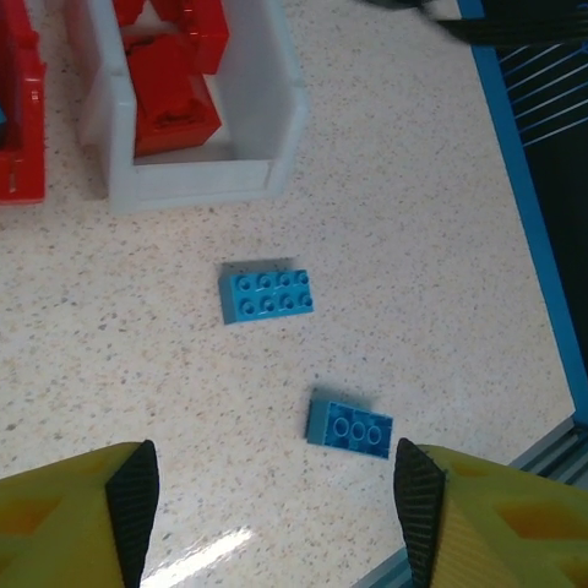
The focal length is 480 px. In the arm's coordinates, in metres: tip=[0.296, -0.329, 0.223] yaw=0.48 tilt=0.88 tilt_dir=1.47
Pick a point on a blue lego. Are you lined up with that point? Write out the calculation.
Blue lego: pixel (266, 295)
Going straight down, the gripper lands at: (68, 424)
Error right in the image: about 0.115 m
Error up in the image: about 0.084 m
Image right, in the arm's axes = (cos(yaw), sin(yaw)) = (cos(0.48), sin(0.48)) = (0.887, 0.462)
Image up, in the arm's axes = (-sin(yaw), cos(yaw)) = (-0.462, 0.887)
Move = error right * image right + error up * image up = 0.115 * (0.887, 0.462) + 0.084 * (-0.462, 0.887) = (0.063, 0.128) m
Goal = tip + move = (0.296, -0.329) + (0.063, 0.128) = (0.359, -0.201) m
Distance to move = sqrt(0.063^2 + 0.128^2) = 0.143 m
Lined up (within 0.02 m)? 0.143 >= 0.02, so no
